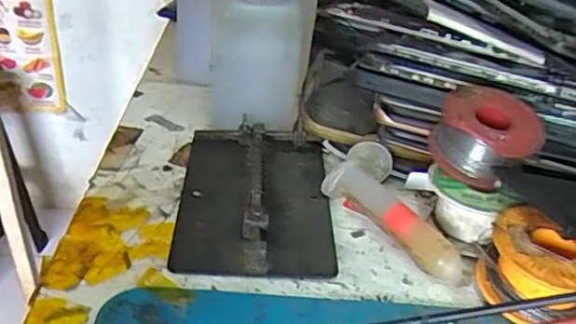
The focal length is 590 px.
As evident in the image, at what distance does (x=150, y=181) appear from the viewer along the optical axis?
1.078 ft

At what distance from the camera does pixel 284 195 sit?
32.4 cm

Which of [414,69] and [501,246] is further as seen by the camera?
[414,69]

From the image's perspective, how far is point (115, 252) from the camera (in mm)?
276

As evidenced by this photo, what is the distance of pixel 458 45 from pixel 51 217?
62.81 inches

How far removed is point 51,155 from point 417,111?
1486 millimetres

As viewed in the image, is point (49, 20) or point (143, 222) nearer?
point (143, 222)

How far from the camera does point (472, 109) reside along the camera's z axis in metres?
0.31

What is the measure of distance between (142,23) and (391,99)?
3.965ft

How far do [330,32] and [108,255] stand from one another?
0.25 meters

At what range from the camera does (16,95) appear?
155.5 centimetres

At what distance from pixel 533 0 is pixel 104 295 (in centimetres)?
28.3

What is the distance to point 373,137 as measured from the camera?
1.168 ft

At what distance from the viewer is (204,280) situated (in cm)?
26.7

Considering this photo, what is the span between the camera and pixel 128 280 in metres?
0.26

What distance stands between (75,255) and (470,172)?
199 millimetres

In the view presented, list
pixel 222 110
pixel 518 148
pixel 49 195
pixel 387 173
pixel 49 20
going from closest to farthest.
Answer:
pixel 518 148 < pixel 387 173 < pixel 222 110 < pixel 49 20 < pixel 49 195

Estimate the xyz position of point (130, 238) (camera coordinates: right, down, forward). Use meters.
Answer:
(-0.076, 0.037, 0.287)

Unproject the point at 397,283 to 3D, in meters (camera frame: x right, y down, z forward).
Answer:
(0.052, 0.057, 0.278)

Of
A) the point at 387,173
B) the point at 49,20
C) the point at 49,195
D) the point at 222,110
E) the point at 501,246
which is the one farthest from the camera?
the point at 49,195

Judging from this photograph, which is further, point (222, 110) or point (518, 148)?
point (222, 110)

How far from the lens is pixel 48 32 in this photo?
1.46 metres

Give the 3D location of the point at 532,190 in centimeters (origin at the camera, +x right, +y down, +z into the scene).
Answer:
(12.7, 1.5, 30.6)
